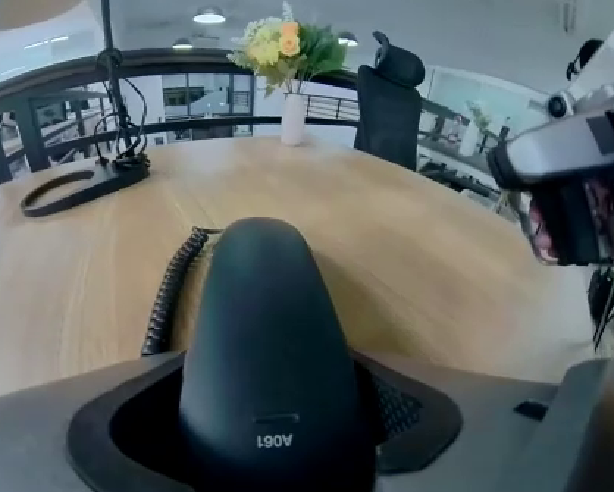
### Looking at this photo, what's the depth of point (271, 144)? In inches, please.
About 20.4 in from the camera.

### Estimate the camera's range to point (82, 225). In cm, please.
Close to 16.5 cm.

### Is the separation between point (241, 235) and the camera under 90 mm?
no

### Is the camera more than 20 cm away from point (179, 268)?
no

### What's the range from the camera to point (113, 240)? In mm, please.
Depth: 159 mm.

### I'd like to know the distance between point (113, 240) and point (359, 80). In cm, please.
roughly 81.3 cm

